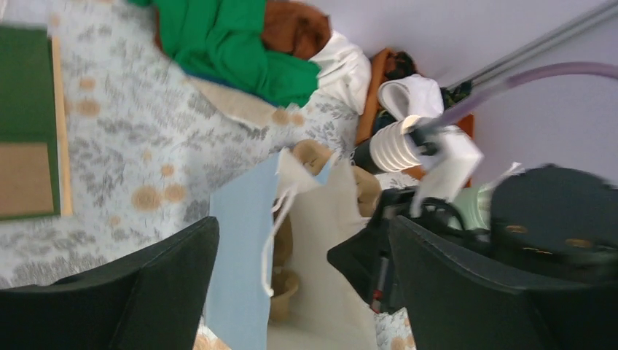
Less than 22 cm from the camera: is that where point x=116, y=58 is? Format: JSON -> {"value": false}
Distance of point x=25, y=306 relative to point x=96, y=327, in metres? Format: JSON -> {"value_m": 0.019}
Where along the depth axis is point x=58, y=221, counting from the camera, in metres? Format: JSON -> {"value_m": 0.420}
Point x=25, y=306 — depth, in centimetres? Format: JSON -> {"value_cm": 4.8}
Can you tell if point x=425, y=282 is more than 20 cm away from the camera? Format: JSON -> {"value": false}
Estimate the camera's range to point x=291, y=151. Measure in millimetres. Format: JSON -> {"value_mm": 626}
